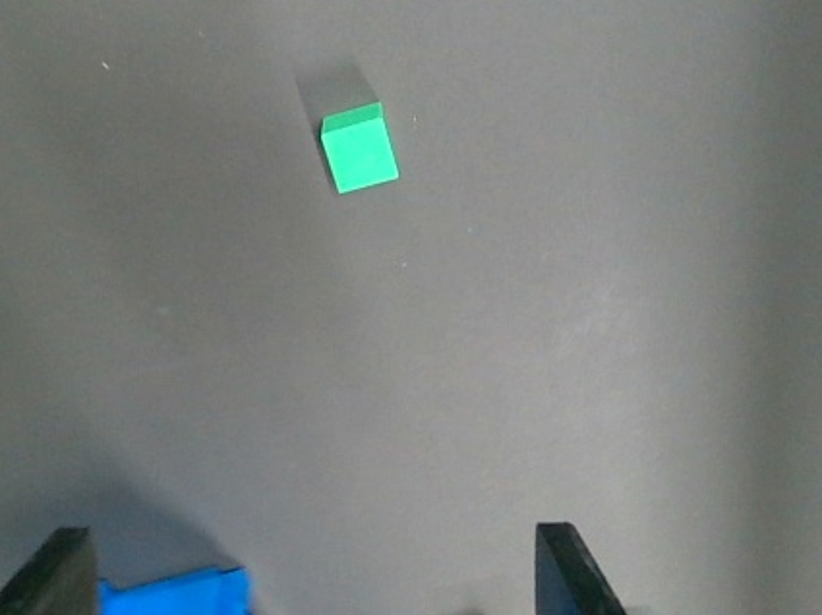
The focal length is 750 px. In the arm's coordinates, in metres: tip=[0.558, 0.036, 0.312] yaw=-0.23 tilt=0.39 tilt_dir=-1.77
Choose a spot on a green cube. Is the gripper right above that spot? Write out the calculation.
Green cube: at (360, 146)
Where the gripper would land: (336, 166)
Error right in the image: about 0.014 m
Error up in the image: about 0.011 m
Image right, in the arm's axes = (cos(yaw), sin(yaw)) = (cos(-0.23), sin(-0.23)) = (0.974, -0.228)
Image up, in the arm's axes = (-sin(yaw), cos(yaw)) = (0.228, 0.974)
Move = error right * image right + error up * image up = 0.014 * (0.974, -0.228) + 0.011 * (0.228, 0.974) = (0.016, 0.008) m
New position = tip + move = (0.558, 0.036) + (0.016, 0.008) = (0.574, 0.044) m
Distance to move = sqrt(0.016^2 + 0.008^2) = 0.018 m
Lined up (within 0.02 m)? 0.018 < 0.02, so yes
